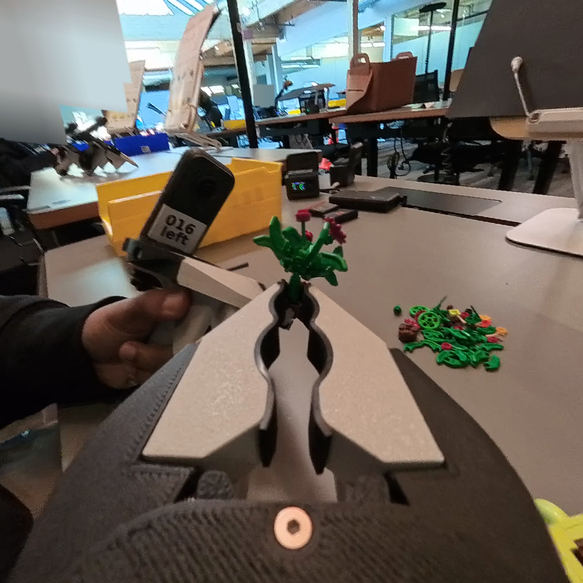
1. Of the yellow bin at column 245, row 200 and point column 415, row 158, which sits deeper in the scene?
Point column 415, row 158
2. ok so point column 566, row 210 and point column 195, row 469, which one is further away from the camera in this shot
Point column 566, row 210
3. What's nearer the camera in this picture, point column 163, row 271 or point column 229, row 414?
Point column 229, row 414
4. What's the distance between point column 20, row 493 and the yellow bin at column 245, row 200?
About 45.2 centimetres
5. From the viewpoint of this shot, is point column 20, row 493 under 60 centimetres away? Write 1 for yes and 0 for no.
1
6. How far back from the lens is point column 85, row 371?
About 23.9 centimetres
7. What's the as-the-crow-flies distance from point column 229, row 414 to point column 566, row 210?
About 60.7 centimetres
